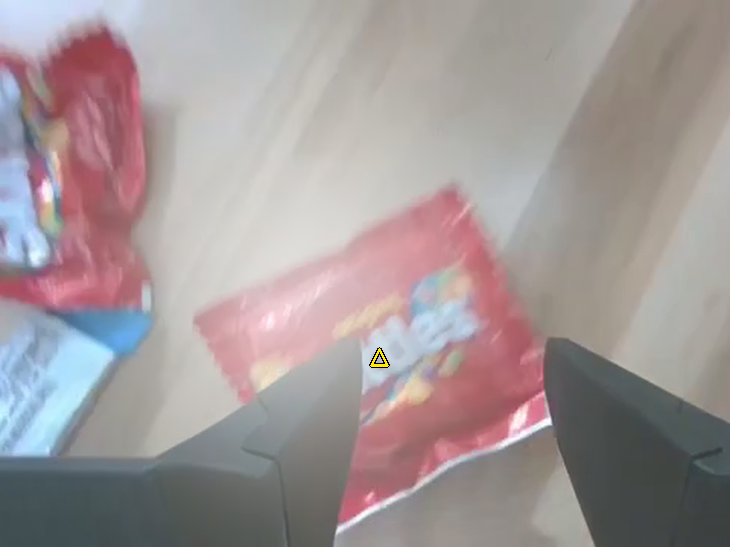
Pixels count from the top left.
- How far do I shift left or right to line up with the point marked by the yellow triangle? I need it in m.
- 0.020 m to the left
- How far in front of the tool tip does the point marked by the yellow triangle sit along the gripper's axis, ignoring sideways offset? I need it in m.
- 0.022 m
